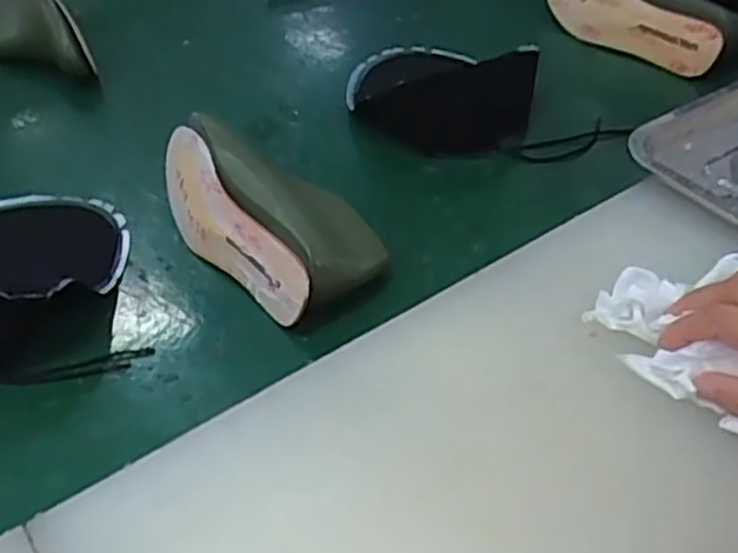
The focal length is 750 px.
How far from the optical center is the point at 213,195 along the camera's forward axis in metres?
0.621

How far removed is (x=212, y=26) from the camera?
0.931 m

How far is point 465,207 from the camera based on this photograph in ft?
2.299

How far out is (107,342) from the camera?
22.51 inches

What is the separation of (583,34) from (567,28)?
0.024 meters

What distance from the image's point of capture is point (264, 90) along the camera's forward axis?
882mm

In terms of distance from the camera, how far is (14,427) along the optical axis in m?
0.522

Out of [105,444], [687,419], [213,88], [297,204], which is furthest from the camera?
[213,88]

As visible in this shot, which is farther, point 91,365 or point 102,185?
point 102,185

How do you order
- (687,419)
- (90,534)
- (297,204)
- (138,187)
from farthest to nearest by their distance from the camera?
(138,187), (297,204), (687,419), (90,534)

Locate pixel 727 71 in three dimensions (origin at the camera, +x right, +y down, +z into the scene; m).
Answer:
(0.361, -0.207, 0.779)

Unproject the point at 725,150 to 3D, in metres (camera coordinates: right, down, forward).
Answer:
(0.296, -0.105, 0.645)

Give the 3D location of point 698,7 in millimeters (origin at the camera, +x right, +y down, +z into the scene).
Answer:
(349, -285, 819)

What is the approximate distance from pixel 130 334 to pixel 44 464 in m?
0.123

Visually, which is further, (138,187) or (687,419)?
(138,187)

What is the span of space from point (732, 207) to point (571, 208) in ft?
0.524

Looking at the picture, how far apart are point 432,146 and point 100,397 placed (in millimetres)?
412

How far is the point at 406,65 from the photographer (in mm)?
860

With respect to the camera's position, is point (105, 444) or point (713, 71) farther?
point (713, 71)

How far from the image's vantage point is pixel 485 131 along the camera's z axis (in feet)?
2.614

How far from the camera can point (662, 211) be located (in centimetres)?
58.6

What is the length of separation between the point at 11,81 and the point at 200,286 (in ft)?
1.509

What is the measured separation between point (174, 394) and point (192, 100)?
0.403 meters
